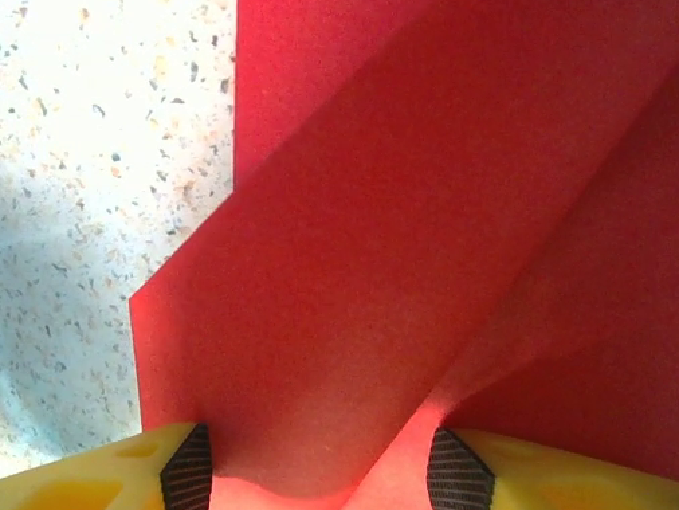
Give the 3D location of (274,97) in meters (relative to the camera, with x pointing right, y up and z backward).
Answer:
(-0.011, 0.026, -0.088)

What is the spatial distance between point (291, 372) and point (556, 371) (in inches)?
1.84

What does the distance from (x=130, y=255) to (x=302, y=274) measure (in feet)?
0.172

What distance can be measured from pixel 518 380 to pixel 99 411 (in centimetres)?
12.5

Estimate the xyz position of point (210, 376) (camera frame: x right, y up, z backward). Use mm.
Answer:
(-28, -26, -110)

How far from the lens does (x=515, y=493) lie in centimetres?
6.5

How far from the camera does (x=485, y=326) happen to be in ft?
0.266

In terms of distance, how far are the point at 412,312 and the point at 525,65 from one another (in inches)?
1.57

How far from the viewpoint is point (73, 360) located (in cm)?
15.2

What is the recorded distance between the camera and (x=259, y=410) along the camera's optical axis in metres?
0.106

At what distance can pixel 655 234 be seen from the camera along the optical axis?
0.218 ft

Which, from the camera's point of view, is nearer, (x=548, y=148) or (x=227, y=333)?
(x=548, y=148)

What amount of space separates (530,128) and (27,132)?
0.401ft

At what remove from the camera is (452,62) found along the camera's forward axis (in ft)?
0.235

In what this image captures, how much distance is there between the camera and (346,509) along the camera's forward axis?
10.9 centimetres

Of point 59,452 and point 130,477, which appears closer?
point 130,477

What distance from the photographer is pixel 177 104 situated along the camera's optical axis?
10.1 cm

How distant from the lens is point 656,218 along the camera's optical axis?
0.066 meters

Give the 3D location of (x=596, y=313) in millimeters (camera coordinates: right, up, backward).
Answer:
(35, -8, -73)

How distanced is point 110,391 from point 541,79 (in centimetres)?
13.5

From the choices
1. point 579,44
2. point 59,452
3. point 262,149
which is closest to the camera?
point 579,44

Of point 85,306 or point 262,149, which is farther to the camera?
point 85,306

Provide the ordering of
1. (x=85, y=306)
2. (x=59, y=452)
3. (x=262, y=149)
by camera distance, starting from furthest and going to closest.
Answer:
(x=59, y=452)
(x=85, y=306)
(x=262, y=149)
